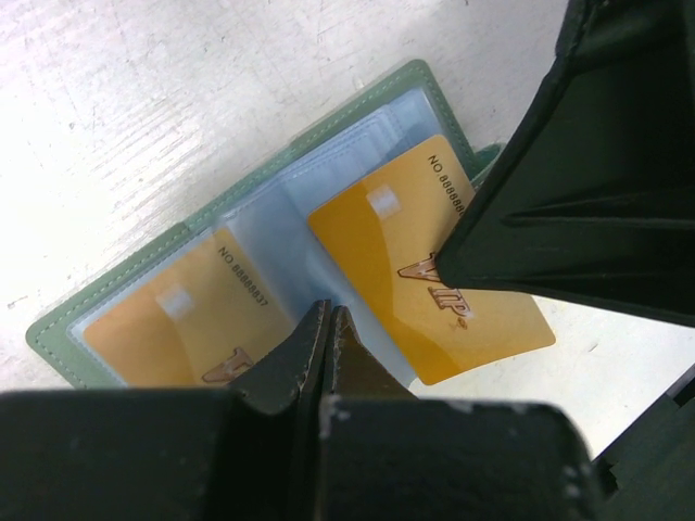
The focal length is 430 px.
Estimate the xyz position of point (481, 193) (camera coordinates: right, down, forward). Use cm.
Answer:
(3.8, -2.0, 12.0)

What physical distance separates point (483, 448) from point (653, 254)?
0.095 metres

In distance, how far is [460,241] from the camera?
0.133 meters

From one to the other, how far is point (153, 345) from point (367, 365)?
3.04 inches

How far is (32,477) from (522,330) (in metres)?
0.145

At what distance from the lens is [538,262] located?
12.0 cm

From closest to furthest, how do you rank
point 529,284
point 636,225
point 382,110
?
point 636,225, point 529,284, point 382,110

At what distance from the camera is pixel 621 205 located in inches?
3.80

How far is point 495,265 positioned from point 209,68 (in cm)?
10.9

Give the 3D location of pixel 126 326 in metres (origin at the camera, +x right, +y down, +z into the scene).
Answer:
(-0.067, 0.019, 0.130)

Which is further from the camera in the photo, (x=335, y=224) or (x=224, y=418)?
(x=335, y=224)

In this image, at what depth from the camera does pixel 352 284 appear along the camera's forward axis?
0.153 m

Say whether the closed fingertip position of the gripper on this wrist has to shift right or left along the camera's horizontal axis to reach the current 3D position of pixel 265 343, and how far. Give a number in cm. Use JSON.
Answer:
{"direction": "left", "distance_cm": 2.2}

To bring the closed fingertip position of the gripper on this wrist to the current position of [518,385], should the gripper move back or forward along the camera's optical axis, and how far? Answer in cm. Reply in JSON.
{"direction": "forward", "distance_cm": 4.5}

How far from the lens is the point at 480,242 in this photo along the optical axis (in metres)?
0.128

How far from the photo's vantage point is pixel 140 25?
0.418 feet

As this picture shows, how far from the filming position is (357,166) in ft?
0.475

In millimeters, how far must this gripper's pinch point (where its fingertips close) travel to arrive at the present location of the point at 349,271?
16

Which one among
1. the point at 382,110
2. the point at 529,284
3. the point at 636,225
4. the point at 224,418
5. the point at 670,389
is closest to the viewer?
the point at 224,418

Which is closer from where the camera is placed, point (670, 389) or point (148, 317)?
point (148, 317)

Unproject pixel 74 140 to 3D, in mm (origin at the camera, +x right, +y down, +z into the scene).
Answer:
(-81, -37, 127)

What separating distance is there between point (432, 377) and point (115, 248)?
0.120 m

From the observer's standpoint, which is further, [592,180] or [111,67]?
[111,67]

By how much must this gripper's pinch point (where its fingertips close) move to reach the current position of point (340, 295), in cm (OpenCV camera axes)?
(0.3, -0.6, 0.4)

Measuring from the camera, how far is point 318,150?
0.472 feet

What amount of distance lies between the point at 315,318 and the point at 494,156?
9.4 cm

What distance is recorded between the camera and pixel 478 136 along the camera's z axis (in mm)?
168
